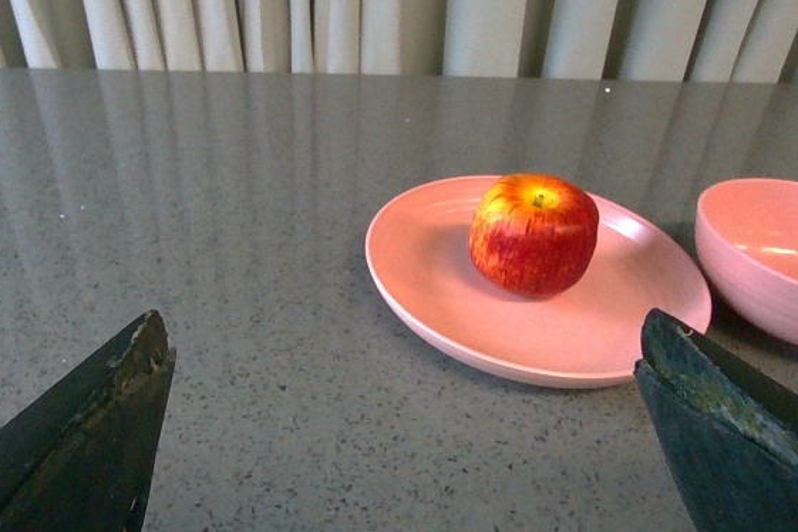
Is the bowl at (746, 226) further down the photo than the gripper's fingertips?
No.

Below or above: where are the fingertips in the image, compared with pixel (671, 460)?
The fingertips appear above pixel (671, 460) in the image.

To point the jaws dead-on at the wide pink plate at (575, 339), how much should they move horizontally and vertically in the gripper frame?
Move the gripper 0.119m to the right and 0.152m down.

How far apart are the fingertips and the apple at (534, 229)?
It's 0.221m.

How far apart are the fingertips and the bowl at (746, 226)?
It's 0.366m.

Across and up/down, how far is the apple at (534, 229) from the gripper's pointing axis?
The in-plane displacement from the gripper axis to the apple at (534, 229) amounts to 0.094m to the right and 0.096m down.

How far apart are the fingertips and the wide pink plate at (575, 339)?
It's 0.245m.

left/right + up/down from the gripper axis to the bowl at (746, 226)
To line the gripper up with the bowl at (746, 226) in its own frame, it should move 0.254m to the right and 0.129m down.

